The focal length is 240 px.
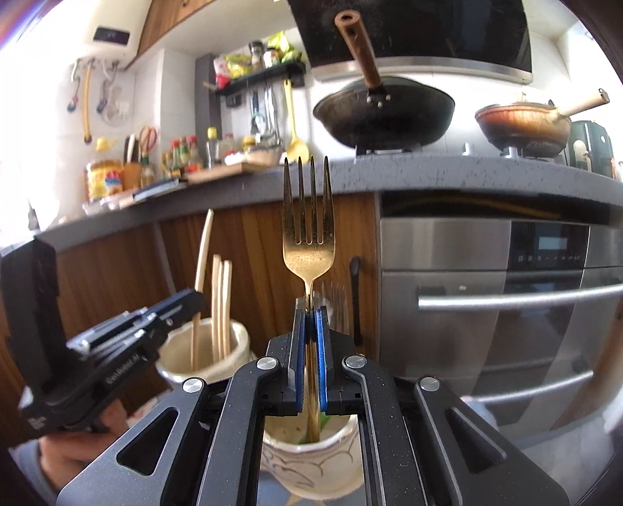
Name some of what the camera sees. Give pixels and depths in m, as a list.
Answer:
- gold fork (309,257): 0.151 m

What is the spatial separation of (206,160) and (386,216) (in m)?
0.743

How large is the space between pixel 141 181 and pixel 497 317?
1.101 meters

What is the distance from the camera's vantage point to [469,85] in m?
0.576

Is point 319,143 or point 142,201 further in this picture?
point 319,143

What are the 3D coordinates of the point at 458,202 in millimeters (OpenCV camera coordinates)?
(236, -89, 327)

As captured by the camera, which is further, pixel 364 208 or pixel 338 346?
pixel 364 208

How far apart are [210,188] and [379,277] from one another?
0.303m

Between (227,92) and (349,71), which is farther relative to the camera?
(227,92)

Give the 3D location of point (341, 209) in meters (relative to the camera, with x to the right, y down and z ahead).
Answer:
(0.041, -0.067, 0.330)

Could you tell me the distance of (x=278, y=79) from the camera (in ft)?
2.512

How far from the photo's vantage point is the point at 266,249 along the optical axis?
39.0cm

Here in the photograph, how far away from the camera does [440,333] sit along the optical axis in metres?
0.333

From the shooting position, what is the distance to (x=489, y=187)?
0.228 meters

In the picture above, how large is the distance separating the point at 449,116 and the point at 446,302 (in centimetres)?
43.1

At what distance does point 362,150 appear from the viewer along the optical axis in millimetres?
517

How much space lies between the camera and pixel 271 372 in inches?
2.92

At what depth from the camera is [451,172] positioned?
0.241m
